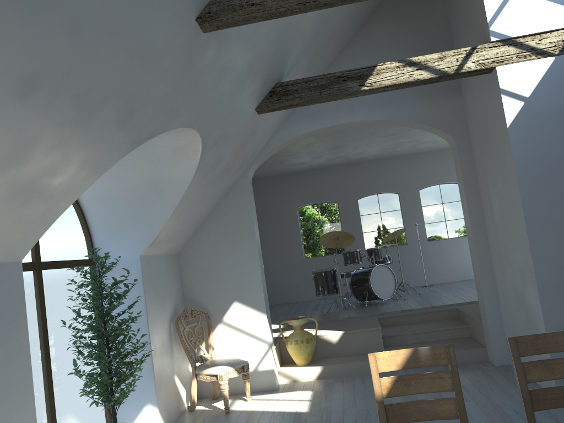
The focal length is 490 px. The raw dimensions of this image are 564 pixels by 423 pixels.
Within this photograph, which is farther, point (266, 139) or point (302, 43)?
point (266, 139)

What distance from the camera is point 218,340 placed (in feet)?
20.0

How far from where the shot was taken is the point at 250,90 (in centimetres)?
450

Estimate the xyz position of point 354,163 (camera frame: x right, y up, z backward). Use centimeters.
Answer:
(167, 109, -1117)

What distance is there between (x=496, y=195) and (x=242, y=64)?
3.07 m

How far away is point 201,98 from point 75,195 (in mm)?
1208

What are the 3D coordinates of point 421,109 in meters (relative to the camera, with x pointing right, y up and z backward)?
(1.70, 1.24, -5.95)

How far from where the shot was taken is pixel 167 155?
4521mm

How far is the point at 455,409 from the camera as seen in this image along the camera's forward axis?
2.57 metres

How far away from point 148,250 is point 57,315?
1123 millimetres

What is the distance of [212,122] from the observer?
4.27 meters

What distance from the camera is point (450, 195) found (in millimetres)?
10945

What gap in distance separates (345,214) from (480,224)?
17.8ft

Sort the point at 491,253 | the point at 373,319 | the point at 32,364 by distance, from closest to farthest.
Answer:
1. the point at 32,364
2. the point at 491,253
3. the point at 373,319

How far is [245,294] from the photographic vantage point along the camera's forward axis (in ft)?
19.9

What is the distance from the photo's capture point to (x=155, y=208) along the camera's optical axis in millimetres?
4969

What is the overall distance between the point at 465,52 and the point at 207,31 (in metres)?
2.76

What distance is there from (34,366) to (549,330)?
4459 millimetres

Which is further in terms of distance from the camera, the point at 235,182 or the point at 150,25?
the point at 235,182

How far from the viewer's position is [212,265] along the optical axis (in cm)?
616

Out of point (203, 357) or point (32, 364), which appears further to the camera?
point (203, 357)

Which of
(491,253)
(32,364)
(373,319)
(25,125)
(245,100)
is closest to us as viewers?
(25,125)

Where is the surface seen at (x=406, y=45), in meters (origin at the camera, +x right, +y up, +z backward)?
(1.54, 2.05, -6.03)
